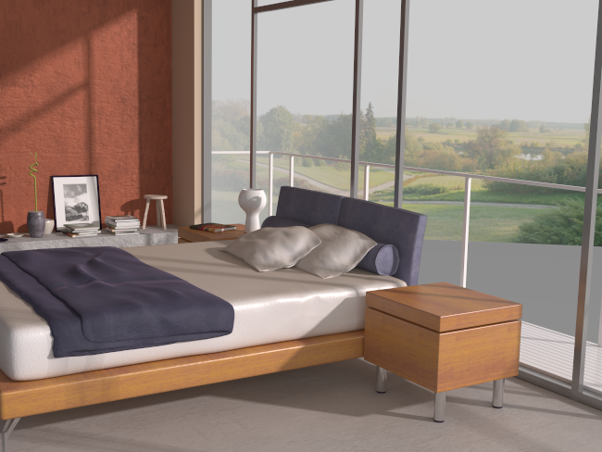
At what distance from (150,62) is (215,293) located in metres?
4.85

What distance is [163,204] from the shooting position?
29.2ft

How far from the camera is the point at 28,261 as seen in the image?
4952mm

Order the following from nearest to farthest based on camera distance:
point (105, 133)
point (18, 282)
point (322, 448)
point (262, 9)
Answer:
point (322, 448)
point (18, 282)
point (262, 9)
point (105, 133)

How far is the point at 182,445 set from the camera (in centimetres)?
380

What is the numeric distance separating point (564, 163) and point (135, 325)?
72.6 ft

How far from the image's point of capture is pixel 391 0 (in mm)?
24255

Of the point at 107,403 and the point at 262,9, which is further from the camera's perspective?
the point at 262,9

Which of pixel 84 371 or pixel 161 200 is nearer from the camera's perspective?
pixel 84 371

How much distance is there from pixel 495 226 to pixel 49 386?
2215 cm

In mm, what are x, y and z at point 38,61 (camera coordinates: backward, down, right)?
(-8057, -1577, -2514)

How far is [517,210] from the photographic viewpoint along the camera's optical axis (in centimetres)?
2451

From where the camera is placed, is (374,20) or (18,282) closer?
(18,282)

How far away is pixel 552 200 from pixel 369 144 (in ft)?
18.8

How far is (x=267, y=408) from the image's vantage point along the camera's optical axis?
4259 millimetres

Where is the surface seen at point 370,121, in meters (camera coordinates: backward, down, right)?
(-24.84, -3.16, 2.12)

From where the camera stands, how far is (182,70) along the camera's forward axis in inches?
335

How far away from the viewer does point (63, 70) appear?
8.19 metres

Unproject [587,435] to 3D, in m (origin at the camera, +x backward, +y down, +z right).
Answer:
(-3.93, 1.02, 1.40)

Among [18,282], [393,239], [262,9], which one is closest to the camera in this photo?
[18,282]

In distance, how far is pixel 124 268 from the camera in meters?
4.84

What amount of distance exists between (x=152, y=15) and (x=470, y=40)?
17.1m

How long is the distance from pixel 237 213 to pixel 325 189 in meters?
2.88
